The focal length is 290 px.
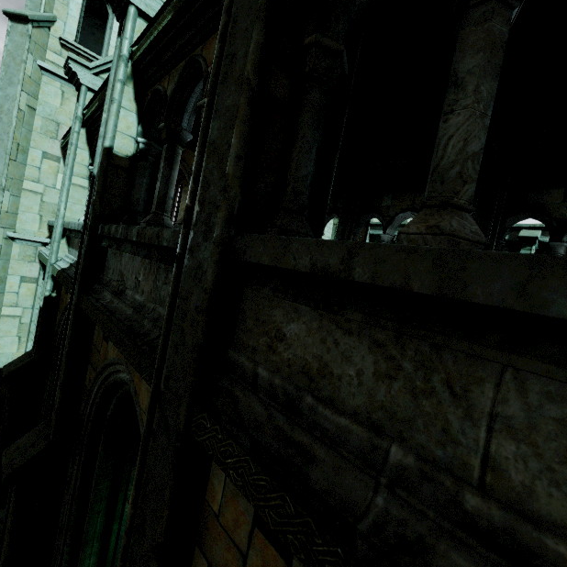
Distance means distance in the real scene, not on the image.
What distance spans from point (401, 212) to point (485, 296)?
7.00 m

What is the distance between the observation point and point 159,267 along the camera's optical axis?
2735 millimetres

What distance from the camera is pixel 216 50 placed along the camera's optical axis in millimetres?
1808

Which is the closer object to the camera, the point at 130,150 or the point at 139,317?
the point at 139,317

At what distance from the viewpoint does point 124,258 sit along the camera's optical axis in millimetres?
3504

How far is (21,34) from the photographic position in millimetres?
7390

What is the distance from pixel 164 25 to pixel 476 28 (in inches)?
128

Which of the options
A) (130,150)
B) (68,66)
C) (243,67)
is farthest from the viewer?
(68,66)

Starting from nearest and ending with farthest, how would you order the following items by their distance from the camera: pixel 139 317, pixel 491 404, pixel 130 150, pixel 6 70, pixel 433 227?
pixel 491 404 < pixel 433 227 < pixel 139 317 < pixel 130 150 < pixel 6 70

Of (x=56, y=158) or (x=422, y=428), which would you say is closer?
(x=422, y=428)

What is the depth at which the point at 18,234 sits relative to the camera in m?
8.12

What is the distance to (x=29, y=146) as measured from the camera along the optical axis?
26.5ft

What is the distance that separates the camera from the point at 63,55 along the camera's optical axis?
8.25m

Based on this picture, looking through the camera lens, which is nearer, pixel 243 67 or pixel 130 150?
pixel 243 67

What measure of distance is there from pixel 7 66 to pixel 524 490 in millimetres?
11928

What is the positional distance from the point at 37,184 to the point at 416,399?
36.1 feet

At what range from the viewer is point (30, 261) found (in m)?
8.52

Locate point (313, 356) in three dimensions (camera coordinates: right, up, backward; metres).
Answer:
(0.14, -0.34, -1.36)

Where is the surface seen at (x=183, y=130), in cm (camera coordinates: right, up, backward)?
(-117, 180, -341)

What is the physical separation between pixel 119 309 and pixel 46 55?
9625 mm

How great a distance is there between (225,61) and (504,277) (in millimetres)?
1937

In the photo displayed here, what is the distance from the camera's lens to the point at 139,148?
405 cm

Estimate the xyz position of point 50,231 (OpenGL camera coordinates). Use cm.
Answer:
(-701, 156, -872)
